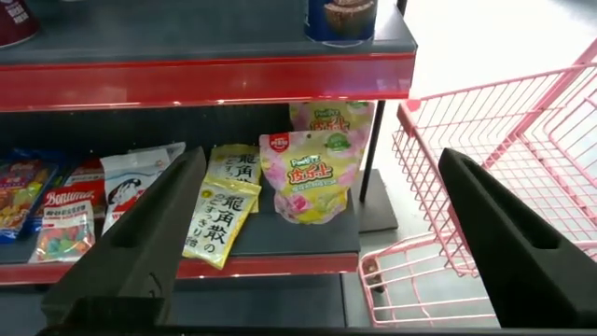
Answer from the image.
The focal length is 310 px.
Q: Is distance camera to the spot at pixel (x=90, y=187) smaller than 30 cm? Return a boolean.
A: false
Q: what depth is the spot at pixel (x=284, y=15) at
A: roughly 30.4 cm
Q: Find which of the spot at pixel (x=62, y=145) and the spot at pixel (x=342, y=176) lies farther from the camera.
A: the spot at pixel (x=62, y=145)
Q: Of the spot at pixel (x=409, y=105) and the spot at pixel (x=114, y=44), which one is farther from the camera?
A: the spot at pixel (x=409, y=105)
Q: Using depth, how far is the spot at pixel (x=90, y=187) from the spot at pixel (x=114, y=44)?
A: roughly 48.3 cm
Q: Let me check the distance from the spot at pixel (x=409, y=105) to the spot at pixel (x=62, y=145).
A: roughly 79.6 cm
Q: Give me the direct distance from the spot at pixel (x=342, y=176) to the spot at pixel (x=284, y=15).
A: roughly 30.9 cm
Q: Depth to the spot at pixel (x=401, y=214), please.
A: roughly 127.4 cm
